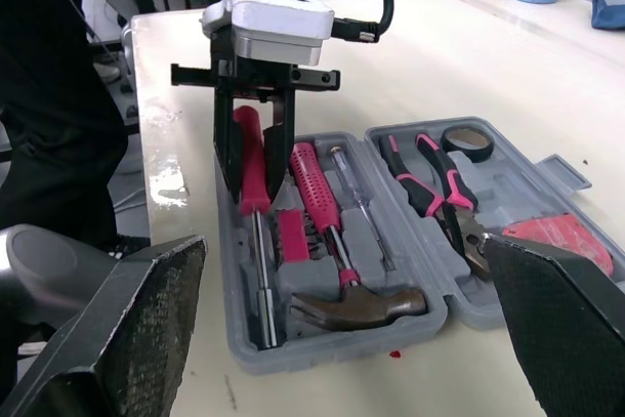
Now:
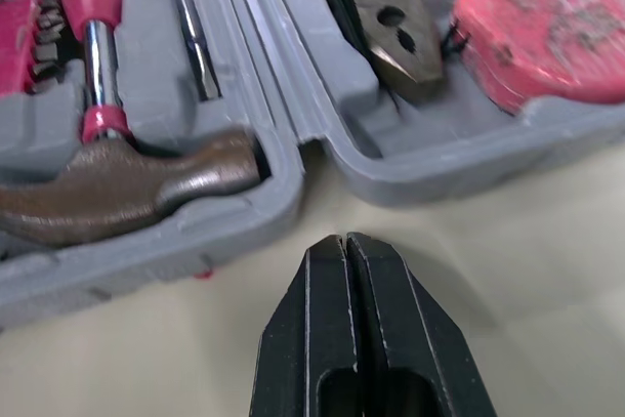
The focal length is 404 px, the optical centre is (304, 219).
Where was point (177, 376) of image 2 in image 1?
[390, 398]
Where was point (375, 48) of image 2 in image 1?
[467, 254]
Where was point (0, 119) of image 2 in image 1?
[305, 271]
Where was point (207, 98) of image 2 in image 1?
[391, 270]
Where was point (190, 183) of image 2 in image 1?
[399, 308]
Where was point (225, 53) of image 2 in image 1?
[398, 249]
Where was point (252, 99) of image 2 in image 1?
[416, 273]
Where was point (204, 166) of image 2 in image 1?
[403, 301]
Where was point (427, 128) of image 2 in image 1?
[494, 293]
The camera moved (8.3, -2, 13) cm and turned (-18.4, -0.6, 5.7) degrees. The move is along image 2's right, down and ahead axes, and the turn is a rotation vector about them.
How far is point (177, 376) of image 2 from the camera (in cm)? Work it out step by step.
Match in image 1: (390, 398)
Lens distortion: small
Corrected for the turn = (390, 398) rotated by (18.4, 0.6, -5.7) degrees = (397, 250)
Parallax in x = 397 - 177 = 220 px
Pixels from centre = 397 - 304 = 93 px
Depth = (focal length × move right - pixels from centre × move ahead) / parallax = (404 × 8.3 - 93 × 13) / 220 = (3353.2 - 1209) / 220 = 2144.2 / 220 = 9.7 cm
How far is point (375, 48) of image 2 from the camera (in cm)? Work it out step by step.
Match in image 1: (467, 254)
Lens distortion: small
Corrected for the turn = (467, 254) rotated by (18.4, 0.6, -5.7) degrees = (473, 105)
Parallax in x = 473 - 375 = 98 px
Pixels from centre = 473 - 304 = 169 px
Depth = (focal length × move right - pixels from centre × move ahead) / parallax = (404 × 8.3 - 169 × 13) / 98 = (3353.2 - 2197) / 98 = 1156.2 / 98 = 11.8 cm
